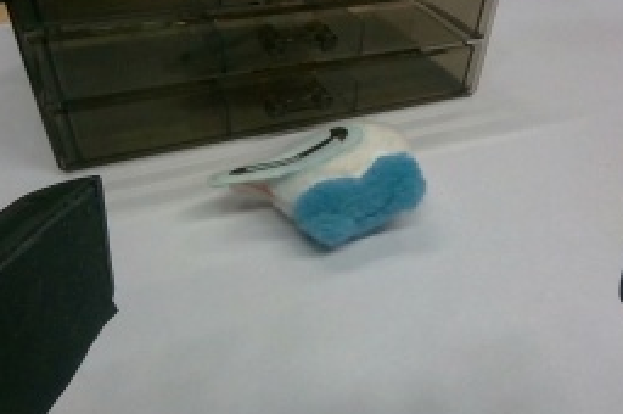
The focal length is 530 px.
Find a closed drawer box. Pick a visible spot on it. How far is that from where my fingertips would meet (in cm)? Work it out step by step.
Where the fingertips would meet: pixel (364, 208), depth ~ 11.2 cm
Closed drawer box: pixel (249, 20), depth ~ 23.9 cm
Forward = object depth - fingertip depth = 23.9 - 11.2 = 12.7 cm
Right of the fingertips ~ -4.0 cm
Down from the fingertips ~ -7.8 cm
Distance = sqrt(forward**2 + right**2 + down**2) = sqrt(12.7**2 + (-4.0)**2 + (-7.8)**2) = 15.4 cm
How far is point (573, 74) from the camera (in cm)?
35.1
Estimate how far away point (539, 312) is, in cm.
20.0
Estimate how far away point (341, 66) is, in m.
0.274
